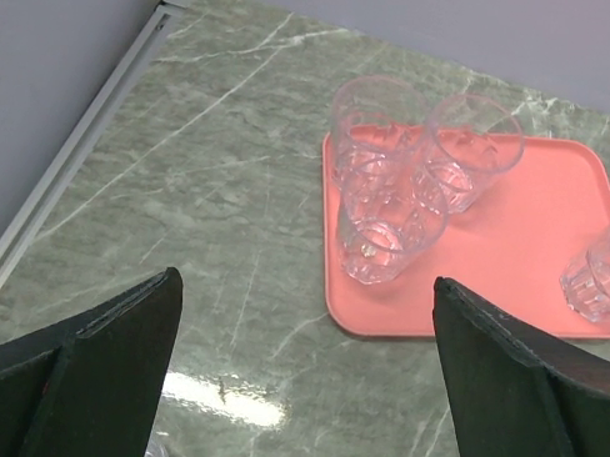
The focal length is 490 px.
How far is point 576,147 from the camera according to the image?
52.4cm

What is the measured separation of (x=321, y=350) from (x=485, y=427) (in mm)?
311

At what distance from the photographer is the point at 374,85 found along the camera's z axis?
54.5 cm

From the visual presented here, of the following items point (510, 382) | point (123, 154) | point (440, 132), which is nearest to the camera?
point (510, 382)

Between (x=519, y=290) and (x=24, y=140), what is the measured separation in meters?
0.476

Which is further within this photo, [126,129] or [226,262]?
[126,129]

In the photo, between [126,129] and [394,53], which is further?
[394,53]

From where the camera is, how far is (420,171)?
481 millimetres

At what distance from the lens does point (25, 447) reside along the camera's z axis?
0.076 m

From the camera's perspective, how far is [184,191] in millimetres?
460

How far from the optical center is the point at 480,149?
19.98 inches

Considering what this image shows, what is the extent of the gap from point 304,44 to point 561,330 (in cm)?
40.6

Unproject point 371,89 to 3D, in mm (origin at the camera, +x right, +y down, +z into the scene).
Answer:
(75, -155, 542)

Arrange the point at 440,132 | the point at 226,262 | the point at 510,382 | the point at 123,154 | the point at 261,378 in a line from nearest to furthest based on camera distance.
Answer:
the point at 510,382
the point at 261,378
the point at 226,262
the point at 123,154
the point at 440,132

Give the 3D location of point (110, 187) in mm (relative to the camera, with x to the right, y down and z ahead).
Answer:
(-177, -37, 453)

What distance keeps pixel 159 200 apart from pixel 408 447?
30.0 centimetres

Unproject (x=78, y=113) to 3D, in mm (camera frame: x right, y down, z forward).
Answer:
(-236, -121, 517)

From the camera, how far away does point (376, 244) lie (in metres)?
0.437

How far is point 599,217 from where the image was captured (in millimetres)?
490

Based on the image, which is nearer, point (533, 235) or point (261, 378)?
point (261, 378)

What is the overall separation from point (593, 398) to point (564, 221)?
0.483 meters

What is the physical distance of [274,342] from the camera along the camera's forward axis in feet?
1.324

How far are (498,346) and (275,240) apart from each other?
360 mm
